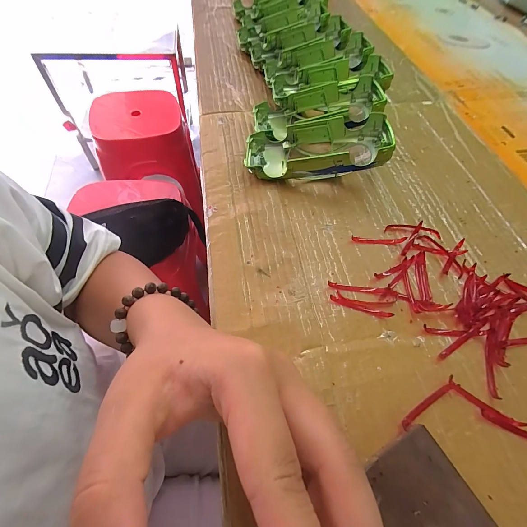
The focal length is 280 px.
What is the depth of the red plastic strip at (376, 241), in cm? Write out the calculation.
Edge pixels: (351, 239), (405, 240)
Physical size ≈ 4.5 cm
Apparent size = √((405 - 351)² + (240 - 239)²) = 54 px
Depth = focal length · physical size / apparent size = 280 · 4.5 / 54 = 23.3 cm
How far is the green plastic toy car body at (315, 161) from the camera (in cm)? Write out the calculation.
Edge pixels: (244, 160), (395, 145)
Physical size ≈ 14.3 cm
Apparent size = √((395 - 244)² + (160 - 145)²) = 152 px
Depth = focal length · physical size / apparent size = 280 · 14.3 / 152 = 26.3 cm
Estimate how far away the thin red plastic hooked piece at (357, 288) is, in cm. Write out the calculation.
Edge pixels: (327, 284), (394, 292)
Physical size ≈ 5.0 cm
Apparent size = √((394 - 327)² + (292 - 284)²) = 67 px
Depth = focal length · physical size / apparent size = 280 · 5.0 / 67 = 20.9 cm
